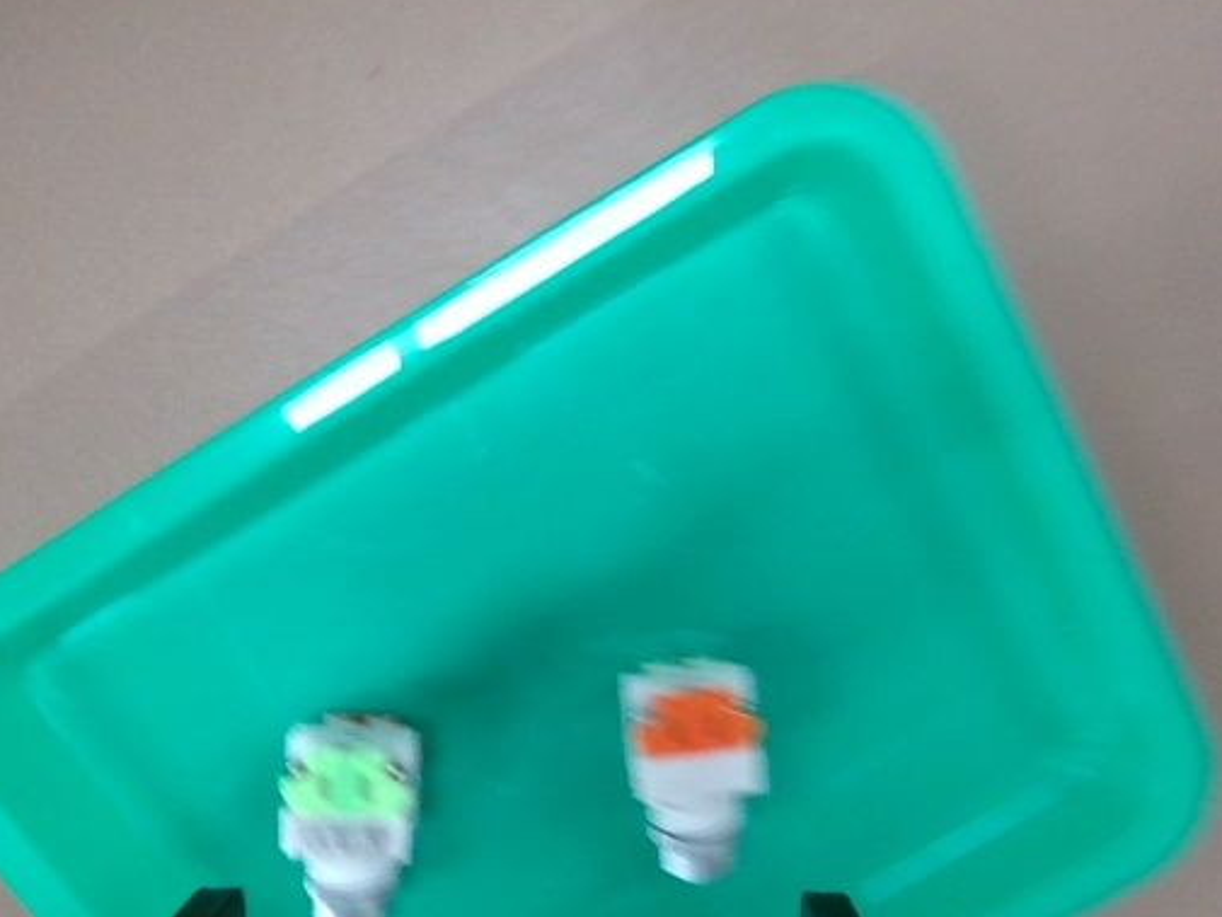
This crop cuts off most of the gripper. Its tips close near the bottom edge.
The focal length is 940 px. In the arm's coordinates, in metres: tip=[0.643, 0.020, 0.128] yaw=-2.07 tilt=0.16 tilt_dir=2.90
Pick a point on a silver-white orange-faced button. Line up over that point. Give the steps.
Silver-white orange-faced button: at (698, 753)
Going straight down, the gripper lands at: (535, 653)
Offset right in the image ~ 0.047 m
Offset up in the image ~ -0.022 m
Image right, in the arm's axes = (cos(yaw), sin(yaw)) = (cos(-2.07), sin(-2.07)) = (-0.479, -0.878)
Image up, in the arm's axes = (-sin(yaw), cos(yaw)) = (0.878, -0.479)
Move = offset right * image right + offset up * image up = 0.047 * (-0.479, -0.878) + (-0.022) * (0.878, -0.479) = (-0.042, -0.031) m
Goal = tip + move = (0.643, 0.020) + (-0.042, -0.031) = (0.601, -0.011) m
Length of the move = sqrt((-0.042)**2 + (-0.031)**2) = 0.052 m
Lined up before moving (within 0.02 m)? 0.052 >= 0.02, so no
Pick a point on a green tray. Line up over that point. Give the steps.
Green tray: at (533, 260)
Going straight down, the gripper lands at: (535, 653)
Offset right in the image ~ 0.003 m
Offset up in the image ~ 0.117 m
Image right, in the arm's axes = (cos(yaw), sin(yaw)) = (cos(-2.07), sin(-2.07)) = (-0.479, -0.878)
Image up, in the arm's axes = (-sin(yaw), cos(yaw)) = (0.878, -0.479)
Move = offset right * image right + offset up * image up = 0.003 * (-0.479, -0.878) + 0.117 * (0.878, -0.479) = (0.101, -0.059) m
Goal = tip + move = (0.643, 0.020) + (0.101, -0.059) = (0.744, -0.039) m
Length of the move = sqrt(0.101**2 + (-0.059)**2) = 0.117 m
Lined up before moving (within 0.02 m)? 0.117 >= 0.02, so no
